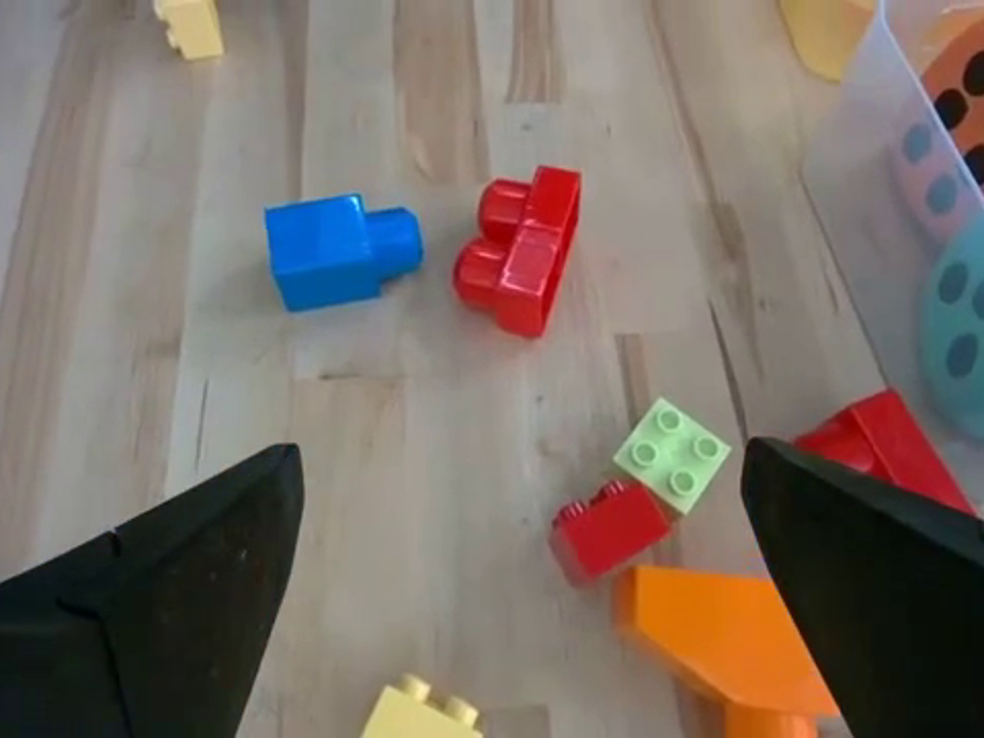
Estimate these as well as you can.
At what distance from the camera does the red two-stud block at (870, 439) appear, in mm?
=> 232 millimeters
Would lining up on the green block at (673, 454) mean heading right? Write 1 for yes and 0 for no.
=> 1
What distance is the green block at (673, 454) from the camera at, in mm?
=> 237 millimeters
